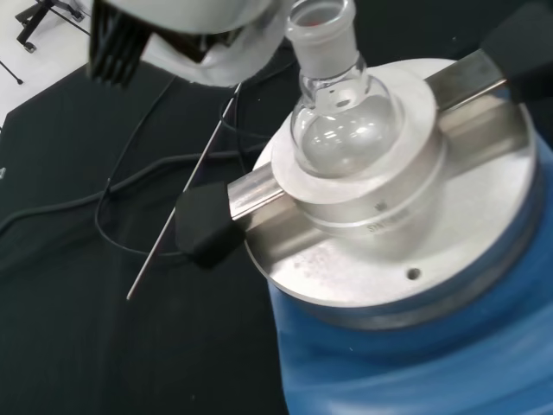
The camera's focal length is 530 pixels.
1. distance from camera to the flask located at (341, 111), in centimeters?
Around 20.5 centimeters.
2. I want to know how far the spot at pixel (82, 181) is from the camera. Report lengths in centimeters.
Around 54.8 centimeters.
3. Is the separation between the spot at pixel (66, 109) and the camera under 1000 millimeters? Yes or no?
Yes.
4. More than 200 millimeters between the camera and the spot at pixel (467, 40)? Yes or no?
Yes.
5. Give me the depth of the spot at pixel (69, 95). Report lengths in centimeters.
Around 68.1 centimeters.
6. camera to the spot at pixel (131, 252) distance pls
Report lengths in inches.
Around 17.6 inches.
